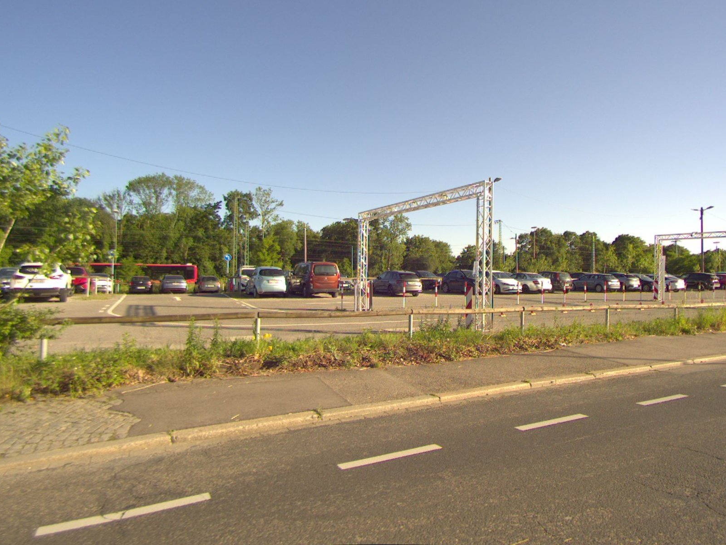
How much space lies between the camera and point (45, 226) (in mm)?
5748

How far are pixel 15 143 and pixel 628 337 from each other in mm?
11928

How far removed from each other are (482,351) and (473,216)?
11.4ft

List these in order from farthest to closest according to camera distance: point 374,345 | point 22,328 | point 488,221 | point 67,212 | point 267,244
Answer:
point 267,244 > point 488,221 > point 374,345 > point 22,328 > point 67,212

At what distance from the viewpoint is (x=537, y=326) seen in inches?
380

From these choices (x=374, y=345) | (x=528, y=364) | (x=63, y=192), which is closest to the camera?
(x=63, y=192)

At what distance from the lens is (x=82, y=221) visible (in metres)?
5.70

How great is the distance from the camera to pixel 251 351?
725 centimetres

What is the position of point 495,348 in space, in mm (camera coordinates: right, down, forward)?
(2647, 1456, 8789)

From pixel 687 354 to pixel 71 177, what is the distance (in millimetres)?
11074

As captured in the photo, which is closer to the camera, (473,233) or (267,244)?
(473,233)

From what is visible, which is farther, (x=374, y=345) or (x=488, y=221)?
(x=488, y=221)

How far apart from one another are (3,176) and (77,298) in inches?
559

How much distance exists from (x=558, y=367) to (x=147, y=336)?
8191 millimetres

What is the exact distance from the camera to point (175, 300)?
1828cm

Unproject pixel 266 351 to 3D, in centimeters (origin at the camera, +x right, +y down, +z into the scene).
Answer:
(-152, 121, 717)

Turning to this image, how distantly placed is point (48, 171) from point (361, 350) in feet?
18.1

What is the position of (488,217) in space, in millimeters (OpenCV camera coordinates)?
(3032, -1272, 10590)

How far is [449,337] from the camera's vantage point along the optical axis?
347 inches

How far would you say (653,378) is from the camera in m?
6.50

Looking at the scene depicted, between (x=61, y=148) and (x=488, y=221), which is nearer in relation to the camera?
(x=61, y=148)

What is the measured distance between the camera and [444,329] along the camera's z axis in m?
9.39

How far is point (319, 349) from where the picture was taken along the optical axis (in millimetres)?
7750
